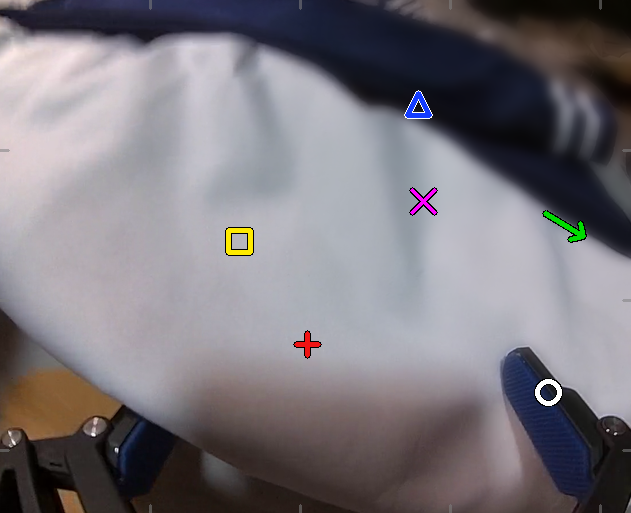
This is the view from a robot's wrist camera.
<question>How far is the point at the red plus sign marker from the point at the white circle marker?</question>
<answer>Best guess: 7.4 cm.</answer>
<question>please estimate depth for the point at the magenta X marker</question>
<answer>Roughly 14.4 cm from the viewpoint.</answer>
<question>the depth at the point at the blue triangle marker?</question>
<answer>That's 17.1 cm.</answer>
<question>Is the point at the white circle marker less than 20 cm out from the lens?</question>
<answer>yes</answer>
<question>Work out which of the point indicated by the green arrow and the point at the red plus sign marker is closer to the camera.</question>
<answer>That's the point at the red plus sign marker.</answer>
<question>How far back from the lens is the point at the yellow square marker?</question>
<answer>Approximately 11.9 cm.</answer>
